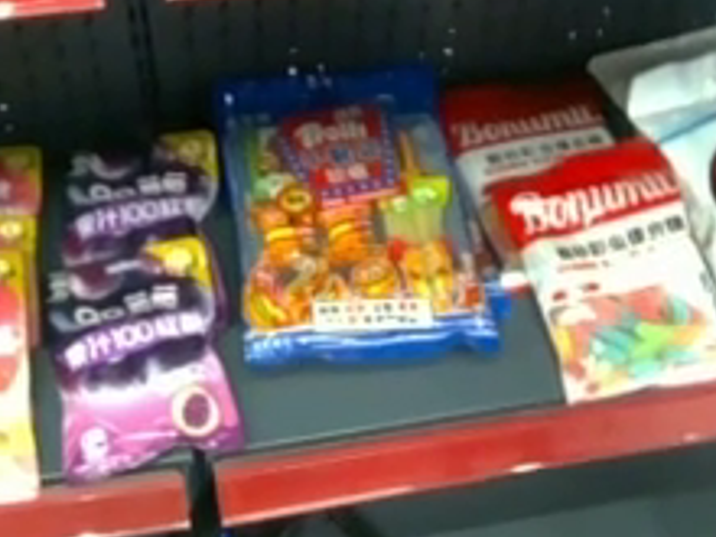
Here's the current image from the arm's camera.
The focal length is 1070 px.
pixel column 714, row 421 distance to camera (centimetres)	70.6
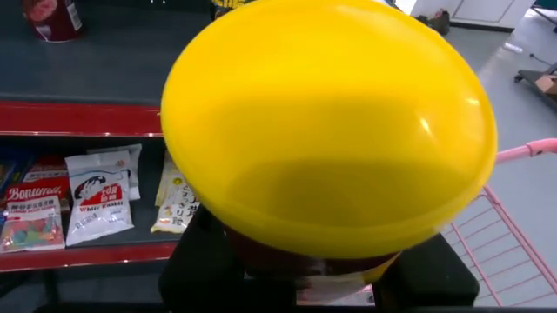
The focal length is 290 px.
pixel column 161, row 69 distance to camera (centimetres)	42.0
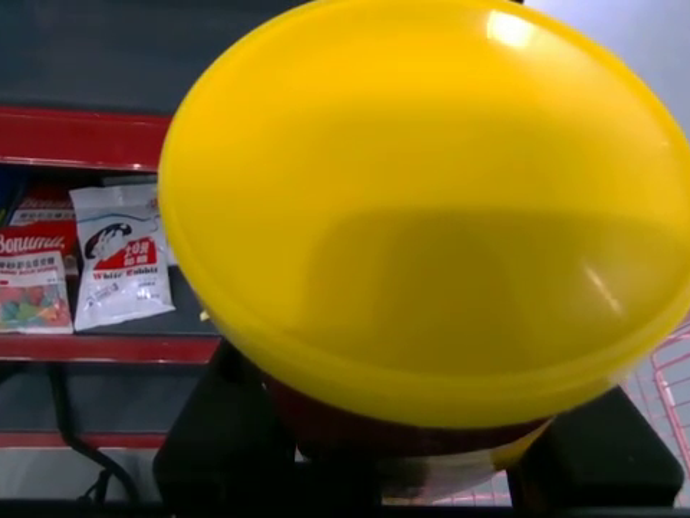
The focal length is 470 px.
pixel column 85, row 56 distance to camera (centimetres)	36.4
